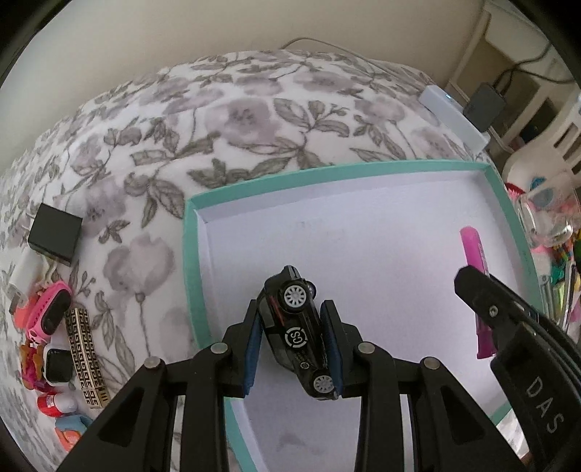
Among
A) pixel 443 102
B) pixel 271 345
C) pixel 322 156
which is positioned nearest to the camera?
pixel 271 345

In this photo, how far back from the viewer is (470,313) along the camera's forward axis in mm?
134

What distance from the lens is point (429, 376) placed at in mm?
58

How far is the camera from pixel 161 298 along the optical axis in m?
0.132

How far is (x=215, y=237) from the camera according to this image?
14.4 cm

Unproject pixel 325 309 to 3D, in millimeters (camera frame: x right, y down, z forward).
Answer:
(17, 29, 104)

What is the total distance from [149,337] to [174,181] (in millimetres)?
119

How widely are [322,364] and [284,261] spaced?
0.068 meters

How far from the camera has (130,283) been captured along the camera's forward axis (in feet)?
0.437

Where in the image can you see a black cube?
(55, 236)

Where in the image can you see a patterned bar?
[85, 356]

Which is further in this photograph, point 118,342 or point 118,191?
point 118,191

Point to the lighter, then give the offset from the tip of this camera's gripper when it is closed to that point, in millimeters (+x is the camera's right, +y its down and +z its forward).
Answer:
(476, 261), offset (108, -28, -35)

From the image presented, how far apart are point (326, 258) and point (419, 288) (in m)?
0.073

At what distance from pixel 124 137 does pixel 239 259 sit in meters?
0.211

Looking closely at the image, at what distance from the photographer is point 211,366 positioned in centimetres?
6.8

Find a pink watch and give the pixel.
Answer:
(49,312)

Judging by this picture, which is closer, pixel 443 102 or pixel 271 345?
pixel 271 345

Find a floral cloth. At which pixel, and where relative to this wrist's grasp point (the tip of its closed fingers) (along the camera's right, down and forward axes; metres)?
[254,120], offset (-0.033, -0.158, 0.055)

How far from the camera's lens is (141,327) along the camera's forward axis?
0.124m

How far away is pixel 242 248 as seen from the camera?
0.143 m

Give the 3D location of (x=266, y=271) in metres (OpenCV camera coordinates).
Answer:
(-0.014, 0.014, 0.139)

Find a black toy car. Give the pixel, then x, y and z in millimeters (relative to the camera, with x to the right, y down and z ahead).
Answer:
(296, 338), at (3, 40, 96)
